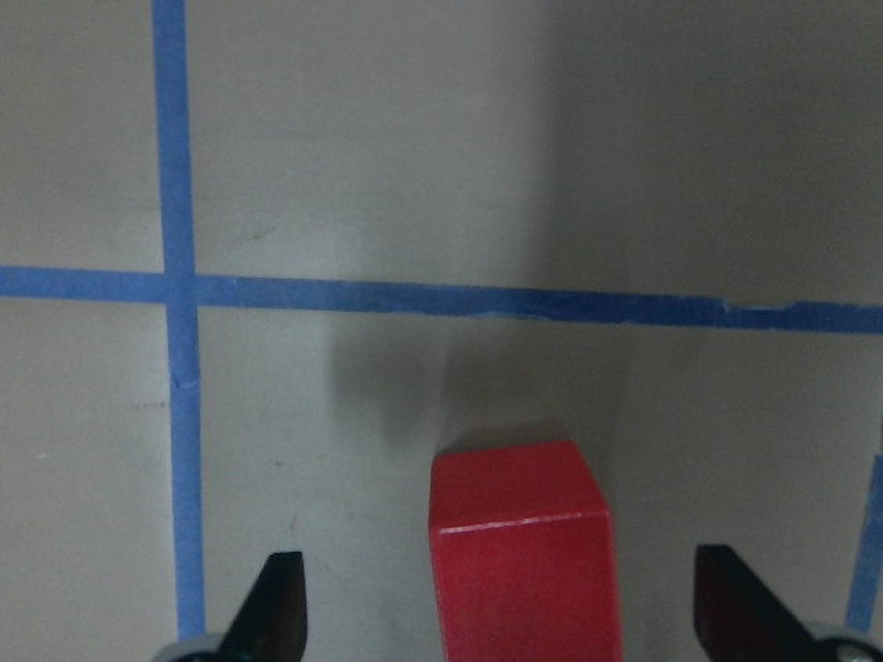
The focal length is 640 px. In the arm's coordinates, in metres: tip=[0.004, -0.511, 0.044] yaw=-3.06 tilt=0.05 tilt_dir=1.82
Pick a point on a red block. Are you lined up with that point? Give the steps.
Red block: pixel (519, 516)
Where the gripper would land: (491, 540)
Error right in the picture ≈ 0.008 m
Error up in the picture ≈ 0.005 m
Picture right, in the arm's axes = (cos(yaw), sin(yaw)) = (cos(-3.06), sin(-3.06)) = (-0.997, -0.082)
Picture up, in the arm's axes = (-sin(yaw), cos(yaw)) = (0.082, -0.997)
Move = error right * picture right + error up * picture up = 0.008 * (-0.997, -0.082) + 0.005 * (0.082, -0.997) = (-0.008, -0.006) m
Target = tip + move = (0.004, -0.511) + (-0.008, -0.006) = (-0.004, -0.517) m
Distance to move = sqrt((-0.008)^2 + (-0.006)^2) = 0.010 m
Lined up (within 0.02 m)? 0.010 < 0.02, so yes
